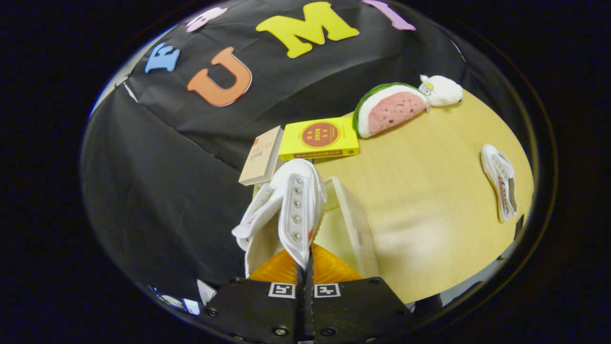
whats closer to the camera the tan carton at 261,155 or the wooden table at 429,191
the wooden table
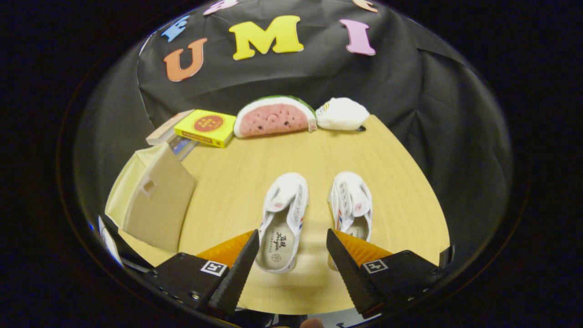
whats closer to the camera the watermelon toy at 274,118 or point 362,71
the watermelon toy at 274,118
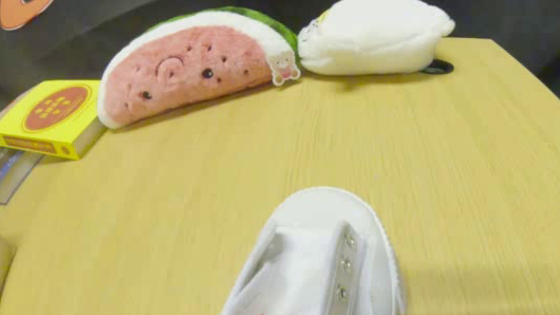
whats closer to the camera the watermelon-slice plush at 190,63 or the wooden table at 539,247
the wooden table
